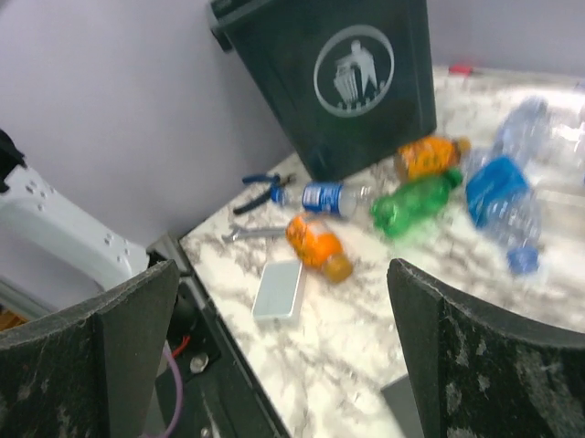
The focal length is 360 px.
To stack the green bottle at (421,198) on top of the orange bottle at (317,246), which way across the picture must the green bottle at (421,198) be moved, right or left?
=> left
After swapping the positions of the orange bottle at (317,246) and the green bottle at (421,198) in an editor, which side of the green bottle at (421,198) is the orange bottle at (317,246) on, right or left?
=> right
